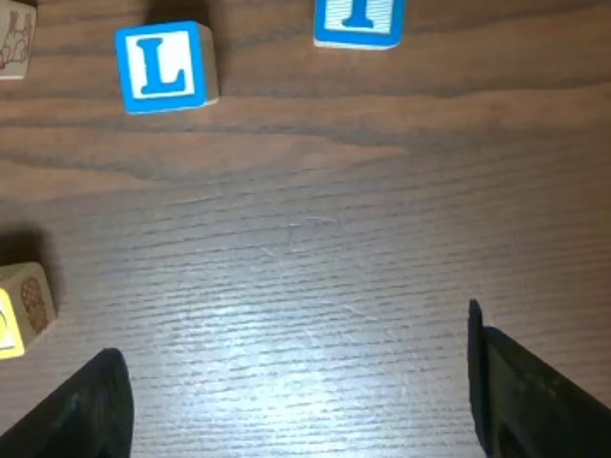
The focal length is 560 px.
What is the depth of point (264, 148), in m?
0.233
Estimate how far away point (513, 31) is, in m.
0.220
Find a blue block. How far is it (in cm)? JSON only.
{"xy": [162, 50], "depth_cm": 19.7}
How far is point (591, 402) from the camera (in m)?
0.067
